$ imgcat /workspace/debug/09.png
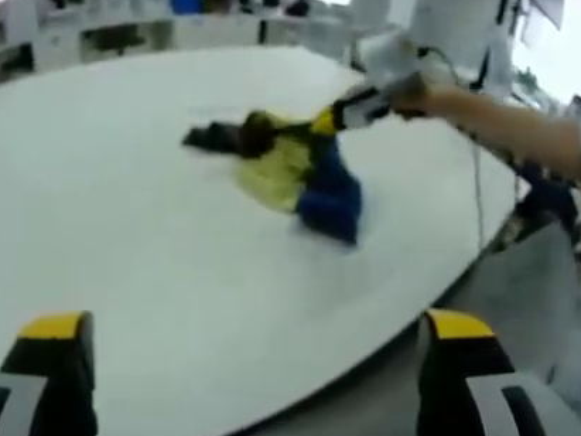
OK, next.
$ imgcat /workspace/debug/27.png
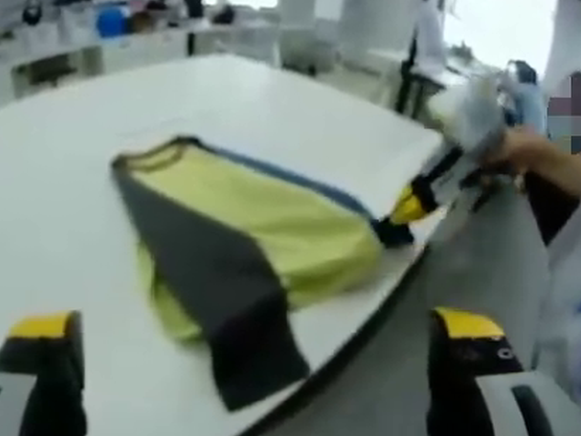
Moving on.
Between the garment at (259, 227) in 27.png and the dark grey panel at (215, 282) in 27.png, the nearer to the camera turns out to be the dark grey panel.
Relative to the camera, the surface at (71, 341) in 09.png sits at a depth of 74 mm.
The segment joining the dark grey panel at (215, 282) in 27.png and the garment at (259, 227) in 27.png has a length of 113 mm.
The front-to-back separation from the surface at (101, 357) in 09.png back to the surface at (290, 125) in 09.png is 223 mm.
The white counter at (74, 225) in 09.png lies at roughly 328 mm from the camera.
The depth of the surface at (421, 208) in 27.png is 331 mm.
